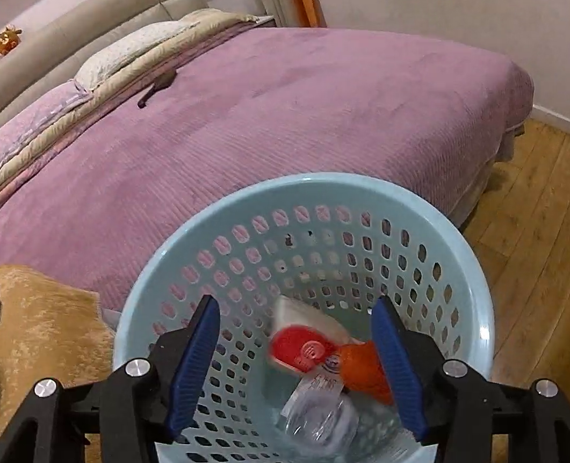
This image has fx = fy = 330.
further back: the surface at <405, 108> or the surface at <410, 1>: surface at <410, 1>
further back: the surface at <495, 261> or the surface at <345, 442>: surface at <495, 261>
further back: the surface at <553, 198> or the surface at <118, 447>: surface at <553, 198>
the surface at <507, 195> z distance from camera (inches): 40.0
